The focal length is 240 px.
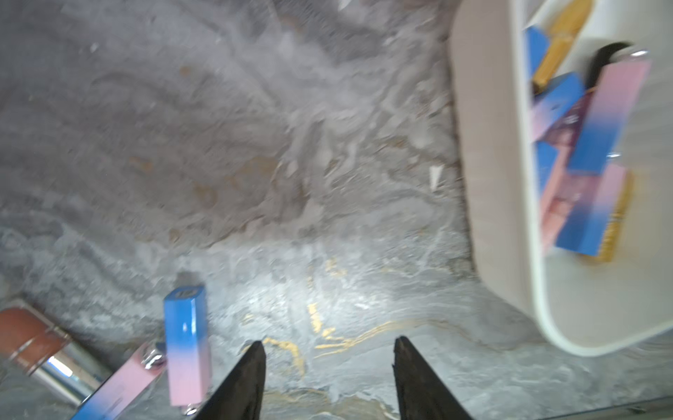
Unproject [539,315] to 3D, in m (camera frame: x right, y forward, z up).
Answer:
(0.113, 0.127, -0.051)

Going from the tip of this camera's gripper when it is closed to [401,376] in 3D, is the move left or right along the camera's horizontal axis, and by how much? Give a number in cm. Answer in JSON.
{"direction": "right", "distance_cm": 2.5}

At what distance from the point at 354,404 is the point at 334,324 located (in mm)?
69

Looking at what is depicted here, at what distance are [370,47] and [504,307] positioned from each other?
0.227 m

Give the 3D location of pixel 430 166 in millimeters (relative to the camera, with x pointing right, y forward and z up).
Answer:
(76, 180, 35)

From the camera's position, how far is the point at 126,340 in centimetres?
16.1

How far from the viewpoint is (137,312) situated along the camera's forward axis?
0.159 m

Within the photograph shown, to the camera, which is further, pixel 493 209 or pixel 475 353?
pixel 475 353

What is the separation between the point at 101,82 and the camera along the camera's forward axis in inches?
5.52

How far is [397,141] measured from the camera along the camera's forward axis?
0.173m

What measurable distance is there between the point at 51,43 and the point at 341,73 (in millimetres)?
169

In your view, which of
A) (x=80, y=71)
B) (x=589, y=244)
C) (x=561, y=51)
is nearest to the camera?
(x=80, y=71)

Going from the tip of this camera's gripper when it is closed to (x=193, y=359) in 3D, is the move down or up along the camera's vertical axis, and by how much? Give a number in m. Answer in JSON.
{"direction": "down", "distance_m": 0.036}

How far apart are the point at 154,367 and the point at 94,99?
15.9 centimetres

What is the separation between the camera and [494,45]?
124 millimetres

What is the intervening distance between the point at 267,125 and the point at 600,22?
265 mm

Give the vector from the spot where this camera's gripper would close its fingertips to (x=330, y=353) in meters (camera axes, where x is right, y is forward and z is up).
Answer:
(0.000, 0.090, -0.051)

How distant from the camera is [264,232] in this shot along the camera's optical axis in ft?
0.544

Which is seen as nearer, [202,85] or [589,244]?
[202,85]

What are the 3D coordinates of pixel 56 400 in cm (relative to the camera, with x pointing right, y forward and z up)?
(-18.6, 15.9, -11.8)

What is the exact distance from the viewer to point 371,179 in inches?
6.83

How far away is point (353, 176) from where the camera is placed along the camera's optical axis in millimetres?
171

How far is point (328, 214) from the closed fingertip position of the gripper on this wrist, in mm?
92

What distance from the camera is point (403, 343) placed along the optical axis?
0.285ft

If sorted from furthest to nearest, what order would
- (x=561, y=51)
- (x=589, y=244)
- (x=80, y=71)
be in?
(x=589, y=244) → (x=561, y=51) → (x=80, y=71)

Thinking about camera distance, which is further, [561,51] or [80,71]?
[561,51]

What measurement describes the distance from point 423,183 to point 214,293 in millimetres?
170
